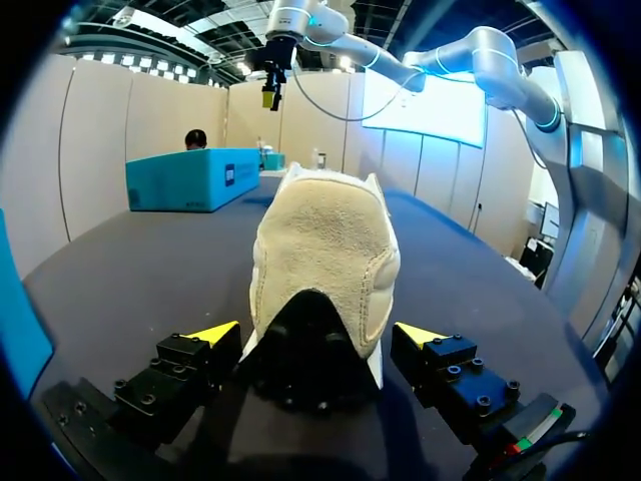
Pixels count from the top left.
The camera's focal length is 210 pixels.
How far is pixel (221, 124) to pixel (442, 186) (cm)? 286.8 centimeters
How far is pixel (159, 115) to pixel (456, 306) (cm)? 271.4 centimeters
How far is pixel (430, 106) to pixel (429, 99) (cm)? 6.4 centimeters
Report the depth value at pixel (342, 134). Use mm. 2040 millimeters
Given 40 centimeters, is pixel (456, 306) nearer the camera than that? yep
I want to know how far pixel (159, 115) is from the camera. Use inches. 58.2 inches
